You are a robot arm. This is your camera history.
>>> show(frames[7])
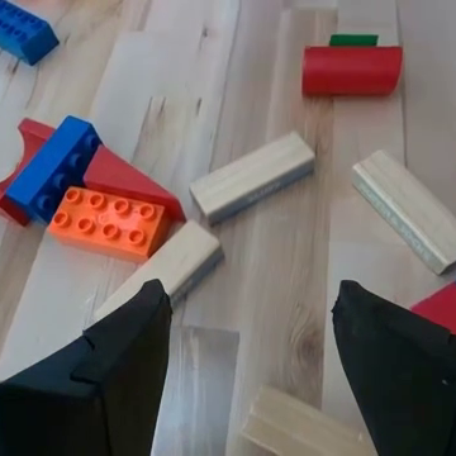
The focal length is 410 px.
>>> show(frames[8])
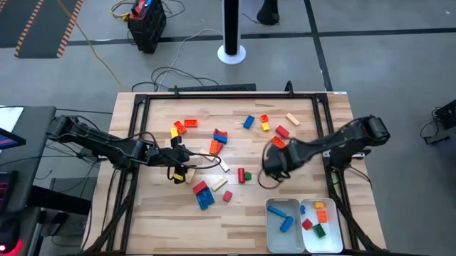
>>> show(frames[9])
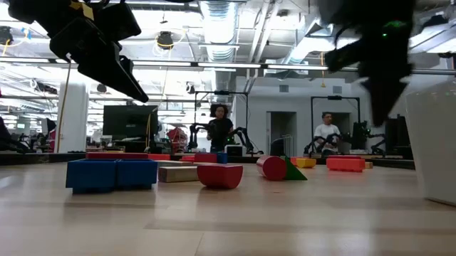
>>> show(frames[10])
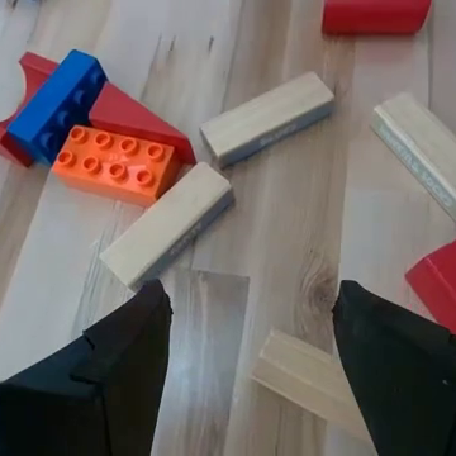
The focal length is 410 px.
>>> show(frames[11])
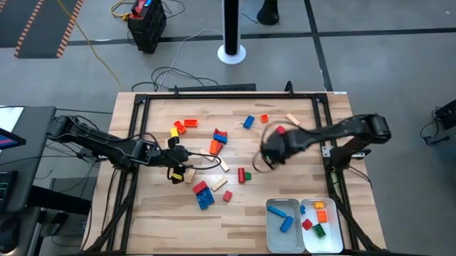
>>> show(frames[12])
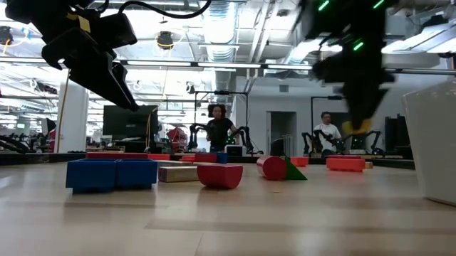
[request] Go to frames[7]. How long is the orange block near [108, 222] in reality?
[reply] 6.6 cm.
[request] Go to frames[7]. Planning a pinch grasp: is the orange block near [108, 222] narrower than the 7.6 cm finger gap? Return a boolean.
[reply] True
